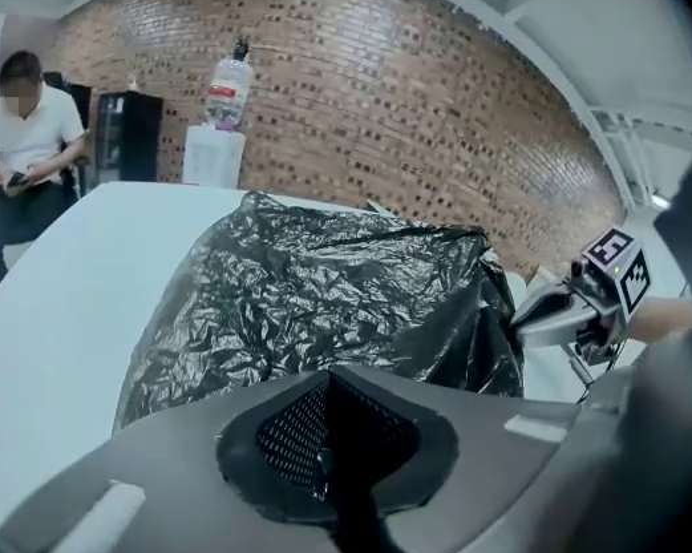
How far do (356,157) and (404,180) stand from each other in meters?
0.400

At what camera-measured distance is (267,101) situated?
1034 mm

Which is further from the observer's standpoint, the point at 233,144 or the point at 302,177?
the point at 302,177

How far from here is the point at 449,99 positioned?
3.536 feet

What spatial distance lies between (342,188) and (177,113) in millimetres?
1486

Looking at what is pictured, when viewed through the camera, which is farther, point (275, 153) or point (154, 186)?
point (275, 153)

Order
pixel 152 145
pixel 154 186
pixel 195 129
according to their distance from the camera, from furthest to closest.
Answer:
1. pixel 152 145
2. pixel 195 129
3. pixel 154 186

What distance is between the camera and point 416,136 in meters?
1.235

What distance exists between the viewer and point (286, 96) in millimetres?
1030

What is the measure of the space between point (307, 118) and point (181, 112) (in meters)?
1.039

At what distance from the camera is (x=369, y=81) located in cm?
101.5

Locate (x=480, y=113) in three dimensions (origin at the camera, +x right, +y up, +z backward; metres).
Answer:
(1.062, 1.198, -1.123)

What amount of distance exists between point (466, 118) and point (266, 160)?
1.548 metres

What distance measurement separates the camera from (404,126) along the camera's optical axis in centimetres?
119.9

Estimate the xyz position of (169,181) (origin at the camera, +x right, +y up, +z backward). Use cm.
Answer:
(-151.4, 81.7, -123.1)

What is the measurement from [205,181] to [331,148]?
0.893 m

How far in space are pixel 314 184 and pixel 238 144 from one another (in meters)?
0.611

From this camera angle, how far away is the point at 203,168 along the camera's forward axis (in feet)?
3.138

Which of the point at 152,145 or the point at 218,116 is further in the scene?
the point at 152,145

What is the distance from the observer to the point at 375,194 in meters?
1.468

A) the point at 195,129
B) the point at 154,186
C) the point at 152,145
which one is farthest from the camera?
the point at 152,145

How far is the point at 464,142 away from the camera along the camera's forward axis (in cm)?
125.5

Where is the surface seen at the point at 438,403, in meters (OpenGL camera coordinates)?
(0.038, -0.051, -0.071)
